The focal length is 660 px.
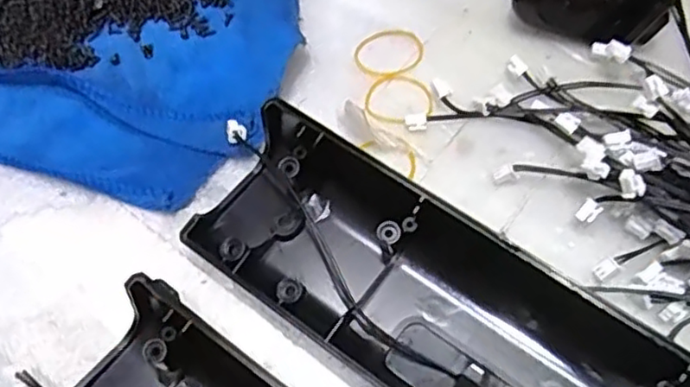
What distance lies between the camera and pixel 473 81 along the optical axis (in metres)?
0.313

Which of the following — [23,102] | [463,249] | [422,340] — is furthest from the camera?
[23,102]

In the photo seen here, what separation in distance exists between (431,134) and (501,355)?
0.344ft

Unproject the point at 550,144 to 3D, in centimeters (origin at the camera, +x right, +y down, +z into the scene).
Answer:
(9.3, -2.2, 29.9)

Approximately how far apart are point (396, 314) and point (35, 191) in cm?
16.9

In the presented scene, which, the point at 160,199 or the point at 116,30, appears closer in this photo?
the point at 160,199

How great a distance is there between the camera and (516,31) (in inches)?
12.95

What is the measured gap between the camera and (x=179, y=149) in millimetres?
301

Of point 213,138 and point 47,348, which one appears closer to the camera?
point 47,348

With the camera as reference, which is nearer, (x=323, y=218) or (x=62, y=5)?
(x=323, y=218)

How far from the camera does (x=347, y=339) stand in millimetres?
256

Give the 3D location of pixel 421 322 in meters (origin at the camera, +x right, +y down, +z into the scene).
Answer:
(0.030, 0.050, 0.257)

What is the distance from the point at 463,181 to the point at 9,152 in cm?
20.7

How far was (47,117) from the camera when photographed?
1.019 ft

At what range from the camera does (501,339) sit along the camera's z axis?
0.825ft

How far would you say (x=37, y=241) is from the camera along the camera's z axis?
0.923 feet

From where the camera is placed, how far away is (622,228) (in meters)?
0.277

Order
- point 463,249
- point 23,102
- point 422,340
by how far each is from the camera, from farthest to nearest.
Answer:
point 23,102
point 463,249
point 422,340

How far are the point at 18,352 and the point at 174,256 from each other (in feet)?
0.226

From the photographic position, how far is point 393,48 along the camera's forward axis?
0.321m

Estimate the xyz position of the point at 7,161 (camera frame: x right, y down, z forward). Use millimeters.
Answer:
(-154, -15, 302)

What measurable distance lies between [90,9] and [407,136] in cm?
17.2

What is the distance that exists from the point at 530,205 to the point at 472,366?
77 millimetres
